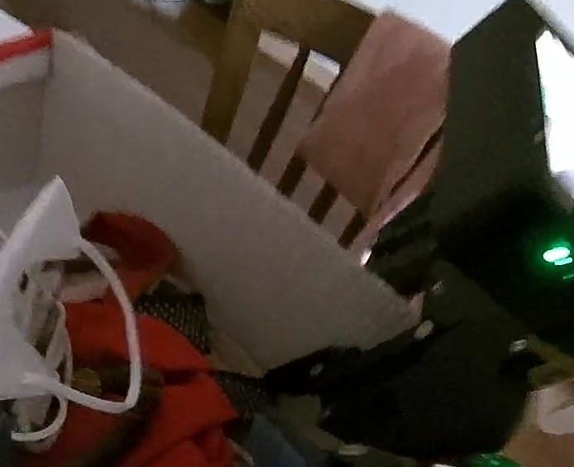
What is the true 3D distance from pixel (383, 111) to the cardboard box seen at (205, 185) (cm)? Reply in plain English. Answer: The distance from pixel (383, 111) to the cardboard box seen at (205, 185) is 42.2 cm.
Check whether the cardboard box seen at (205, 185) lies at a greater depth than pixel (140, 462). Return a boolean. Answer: True
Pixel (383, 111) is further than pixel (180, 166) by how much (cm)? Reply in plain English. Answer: Pixel (383, 111) sits deeper in the scene than pixel (180, 166), by 37.6 cm.
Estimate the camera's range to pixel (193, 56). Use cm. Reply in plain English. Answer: The photo places pixel (193, 56) at a depth of 197.2 cm.
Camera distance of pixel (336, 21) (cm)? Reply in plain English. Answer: As far as I can tell, pixel (336, 21) is 68.0 cm from the camera.
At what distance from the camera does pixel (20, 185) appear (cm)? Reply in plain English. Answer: Along the camera's viewing axis, pixel (20, 185) is 35.7 cm out.
